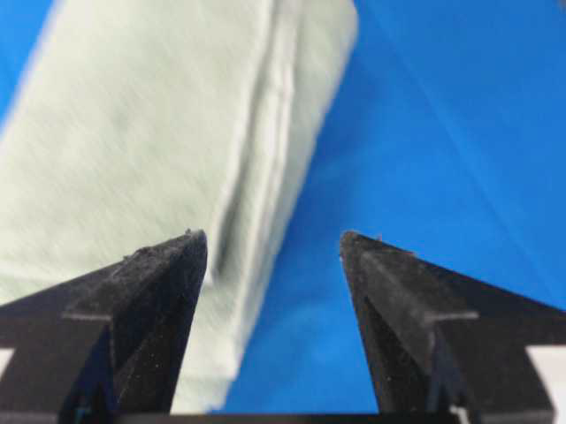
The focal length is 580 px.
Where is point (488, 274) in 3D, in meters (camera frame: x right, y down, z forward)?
(0.135, 0.035, 0.370)

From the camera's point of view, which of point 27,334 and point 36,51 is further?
point 36,51

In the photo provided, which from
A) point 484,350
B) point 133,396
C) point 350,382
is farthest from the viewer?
point 350,382

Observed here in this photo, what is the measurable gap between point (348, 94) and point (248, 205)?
12.7cm

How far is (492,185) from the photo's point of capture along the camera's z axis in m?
0.39

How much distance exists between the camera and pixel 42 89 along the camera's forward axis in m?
0.39

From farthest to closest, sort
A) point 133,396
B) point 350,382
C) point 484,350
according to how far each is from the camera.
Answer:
point 350,382 > point 133,396 > point 484,350

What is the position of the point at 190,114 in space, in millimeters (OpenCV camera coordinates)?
(-58, -70, 377)

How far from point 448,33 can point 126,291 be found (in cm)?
39.8

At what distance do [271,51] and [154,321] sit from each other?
304mm

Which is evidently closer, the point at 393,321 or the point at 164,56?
the point at 393,321

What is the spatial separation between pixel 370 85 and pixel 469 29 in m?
0.09

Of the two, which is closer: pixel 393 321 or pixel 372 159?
pixel 393 321

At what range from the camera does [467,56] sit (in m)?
0.43

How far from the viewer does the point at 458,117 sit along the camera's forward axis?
0.41 m

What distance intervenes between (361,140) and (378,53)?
7.5cm

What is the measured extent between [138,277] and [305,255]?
0.27m

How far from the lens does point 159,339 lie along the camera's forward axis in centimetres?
12.8

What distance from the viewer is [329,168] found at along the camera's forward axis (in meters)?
0.40

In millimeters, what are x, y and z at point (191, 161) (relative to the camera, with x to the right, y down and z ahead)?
(-55, -37, 360)

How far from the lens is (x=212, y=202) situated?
0.35 metres

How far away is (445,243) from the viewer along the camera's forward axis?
377 mm

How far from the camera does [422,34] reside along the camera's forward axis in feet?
1.43
